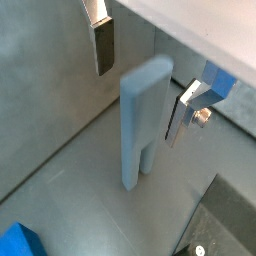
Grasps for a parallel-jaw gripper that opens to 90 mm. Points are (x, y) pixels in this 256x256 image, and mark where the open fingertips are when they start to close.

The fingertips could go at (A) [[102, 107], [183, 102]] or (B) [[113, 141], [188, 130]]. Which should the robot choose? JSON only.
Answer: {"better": "A", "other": "slips"}

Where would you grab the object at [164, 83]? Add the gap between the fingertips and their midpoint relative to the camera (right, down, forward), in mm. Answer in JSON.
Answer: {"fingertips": [[110, 111], [176, 100]], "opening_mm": 70, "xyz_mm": [20, -18, 160]}

